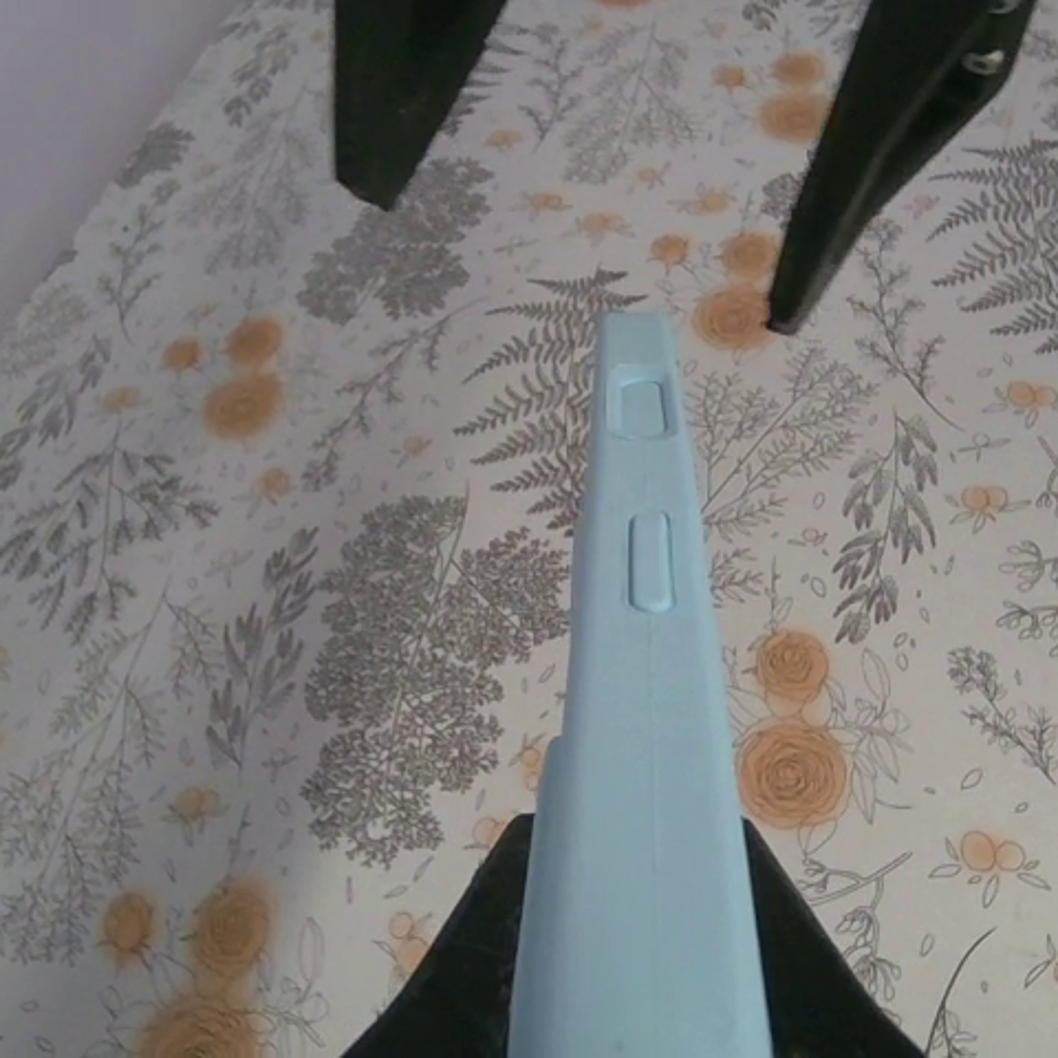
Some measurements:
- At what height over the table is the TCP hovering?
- I'd estimate 23.8 centimeters.
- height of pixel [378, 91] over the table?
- Its height is 22.8 centimeters.
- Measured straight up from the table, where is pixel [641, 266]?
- It's 0.0 centimeters up.
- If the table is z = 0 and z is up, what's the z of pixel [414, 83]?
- It's 22.2 centimeters up.
